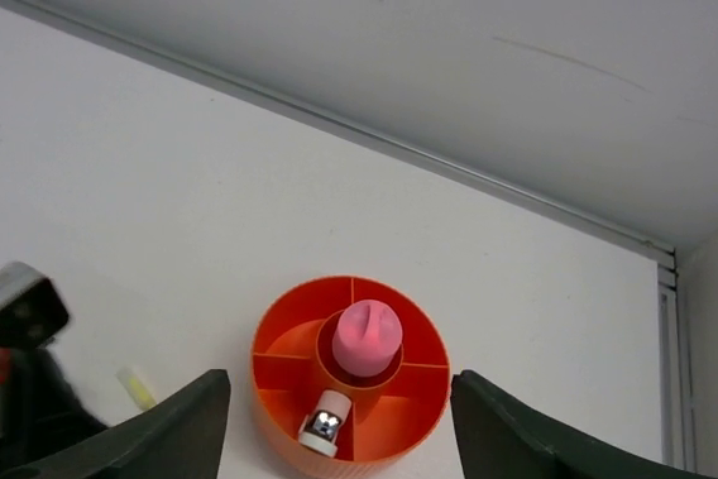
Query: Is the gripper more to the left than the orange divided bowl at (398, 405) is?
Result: yes
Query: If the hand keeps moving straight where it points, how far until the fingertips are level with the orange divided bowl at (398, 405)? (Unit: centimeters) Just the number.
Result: 12.1
